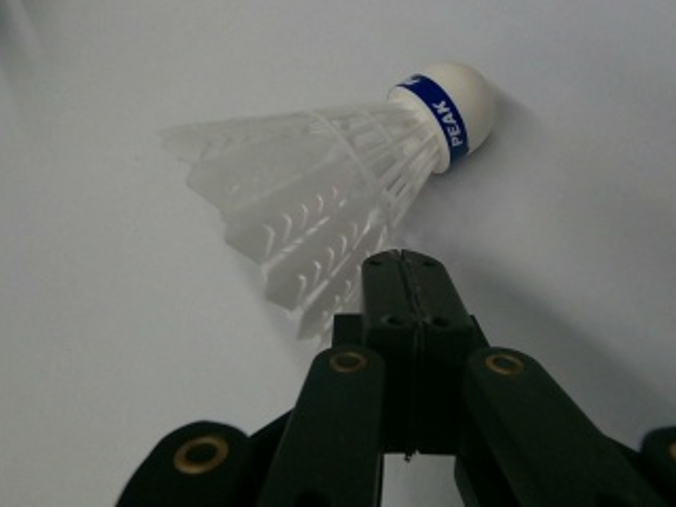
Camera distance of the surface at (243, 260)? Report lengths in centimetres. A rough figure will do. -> 14 cm
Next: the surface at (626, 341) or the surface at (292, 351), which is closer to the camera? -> The surface at (626, 341)
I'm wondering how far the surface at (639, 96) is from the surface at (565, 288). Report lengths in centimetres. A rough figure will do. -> 5 cm
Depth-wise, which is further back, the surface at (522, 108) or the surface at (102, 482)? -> The surface at (102, 482)
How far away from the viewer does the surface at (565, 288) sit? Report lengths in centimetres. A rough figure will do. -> 11 cm
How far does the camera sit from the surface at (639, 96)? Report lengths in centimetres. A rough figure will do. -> 11 cm
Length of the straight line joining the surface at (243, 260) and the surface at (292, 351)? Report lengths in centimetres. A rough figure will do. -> 4 cm
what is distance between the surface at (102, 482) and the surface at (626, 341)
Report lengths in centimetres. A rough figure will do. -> 16 cm
